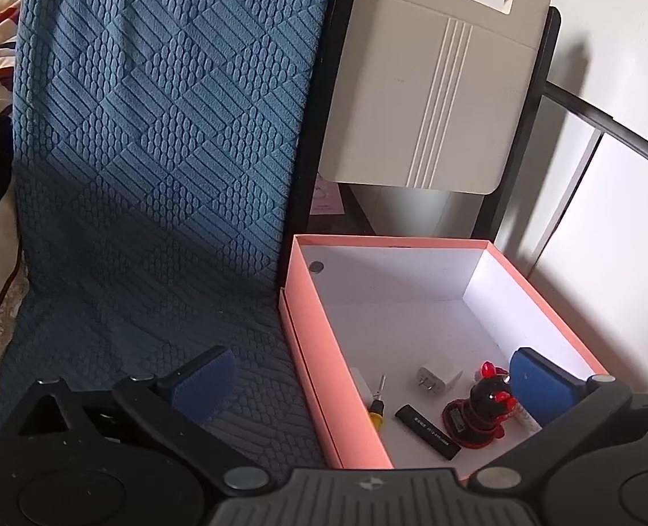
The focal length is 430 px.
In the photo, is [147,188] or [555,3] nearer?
[147,188]

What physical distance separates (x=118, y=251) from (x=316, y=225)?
917 millimetres

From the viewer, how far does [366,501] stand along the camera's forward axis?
0.184 feet

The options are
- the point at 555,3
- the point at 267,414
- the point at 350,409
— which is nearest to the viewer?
the point at 350,409

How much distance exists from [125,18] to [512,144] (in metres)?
0.574

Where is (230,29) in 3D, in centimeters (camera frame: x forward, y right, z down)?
(41.5, -11.0, -25.4)

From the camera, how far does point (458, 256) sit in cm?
63.7

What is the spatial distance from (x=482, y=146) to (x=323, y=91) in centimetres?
26.7

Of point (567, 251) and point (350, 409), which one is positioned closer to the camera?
point (350, 409)

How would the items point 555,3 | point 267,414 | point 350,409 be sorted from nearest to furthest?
point 350,409, point 267,414, point 555,3

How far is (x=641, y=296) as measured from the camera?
51.9 centimetres

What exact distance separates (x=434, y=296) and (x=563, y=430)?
2.035 ft

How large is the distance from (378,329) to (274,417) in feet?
0.701

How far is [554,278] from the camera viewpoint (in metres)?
0.691

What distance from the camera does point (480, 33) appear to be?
491mm

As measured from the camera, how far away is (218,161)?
495 millimetres

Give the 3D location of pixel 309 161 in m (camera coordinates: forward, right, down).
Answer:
(0.508, -0.019, -0.121)

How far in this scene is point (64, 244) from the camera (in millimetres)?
491

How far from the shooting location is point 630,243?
0.536m

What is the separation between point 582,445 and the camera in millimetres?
64

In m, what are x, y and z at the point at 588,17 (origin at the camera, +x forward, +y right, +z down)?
(0.575, 0.468, -0.450)

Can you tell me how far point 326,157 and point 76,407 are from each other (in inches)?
18.80

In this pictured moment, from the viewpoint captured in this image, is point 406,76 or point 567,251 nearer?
point 406,76
